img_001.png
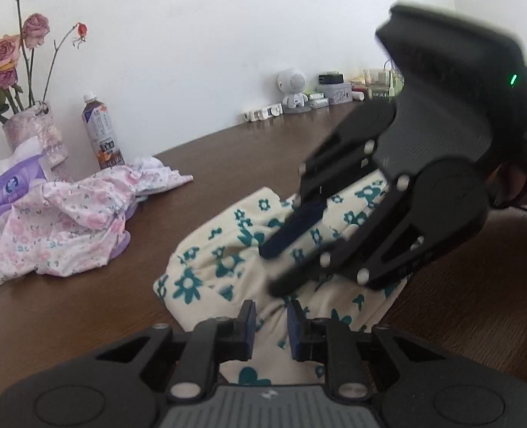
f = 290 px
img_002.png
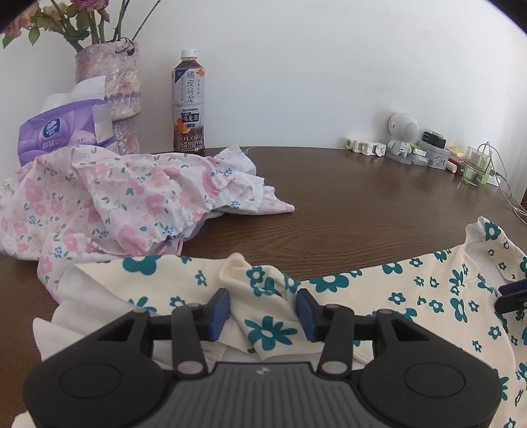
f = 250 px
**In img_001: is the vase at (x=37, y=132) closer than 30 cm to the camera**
Nope

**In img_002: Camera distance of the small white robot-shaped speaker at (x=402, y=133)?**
About 51.9 cm

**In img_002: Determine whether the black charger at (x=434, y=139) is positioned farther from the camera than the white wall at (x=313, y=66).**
Yep

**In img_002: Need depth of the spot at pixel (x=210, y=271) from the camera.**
About 15.9 cm

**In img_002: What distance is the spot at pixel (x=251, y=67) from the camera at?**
About 42.1 cm

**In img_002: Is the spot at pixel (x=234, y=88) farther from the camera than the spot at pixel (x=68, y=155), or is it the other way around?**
The spot at pixel (x=234, y=88)

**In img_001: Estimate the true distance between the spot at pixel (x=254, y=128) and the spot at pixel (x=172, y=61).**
About 28.5 cm

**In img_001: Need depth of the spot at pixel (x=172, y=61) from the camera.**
About 63.6 cm

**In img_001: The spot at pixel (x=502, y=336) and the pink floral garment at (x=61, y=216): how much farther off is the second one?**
About 22.0 cm

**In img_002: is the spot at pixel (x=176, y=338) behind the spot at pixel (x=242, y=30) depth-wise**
Nope

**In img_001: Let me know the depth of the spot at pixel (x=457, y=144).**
About 12.6 cm

